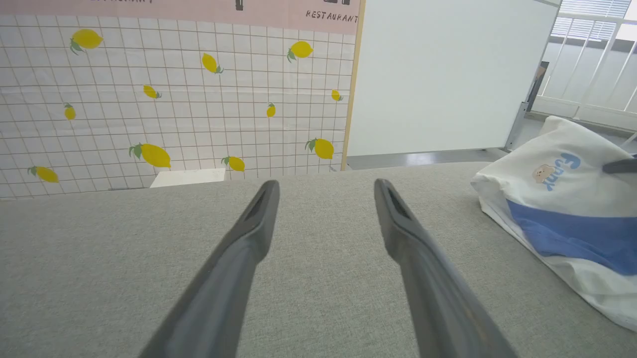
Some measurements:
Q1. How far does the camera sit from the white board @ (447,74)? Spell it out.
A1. One thousand one hundred eighty millimetres

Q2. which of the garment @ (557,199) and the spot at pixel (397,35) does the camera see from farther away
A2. The spot at pixel (397,35)

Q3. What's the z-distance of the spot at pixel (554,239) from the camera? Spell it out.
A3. Two hundred eighty-three millimetres

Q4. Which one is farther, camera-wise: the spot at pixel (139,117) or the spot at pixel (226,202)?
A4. The spot at pixel (139,117)

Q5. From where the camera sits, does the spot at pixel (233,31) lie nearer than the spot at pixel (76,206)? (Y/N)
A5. N

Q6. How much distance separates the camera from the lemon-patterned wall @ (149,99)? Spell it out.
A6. Seven hundred thirty-six millimetres

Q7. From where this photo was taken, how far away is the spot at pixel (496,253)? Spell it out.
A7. Two hundred eighty-four millimetres

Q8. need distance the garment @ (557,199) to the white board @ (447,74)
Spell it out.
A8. One thousand seventy-three millimetres

